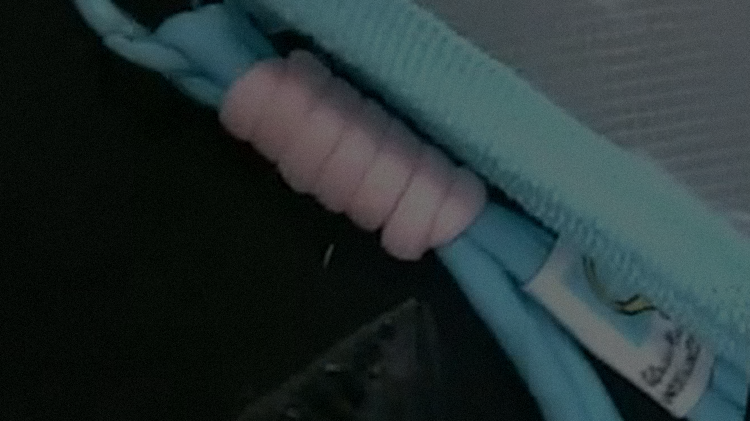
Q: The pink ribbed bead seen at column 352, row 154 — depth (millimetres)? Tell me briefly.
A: 135mm from the camera.
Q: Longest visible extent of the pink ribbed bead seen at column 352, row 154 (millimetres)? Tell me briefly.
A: Best guess, 35mm.
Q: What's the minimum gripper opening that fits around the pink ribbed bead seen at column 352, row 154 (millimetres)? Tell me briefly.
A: I'd say 15mm.
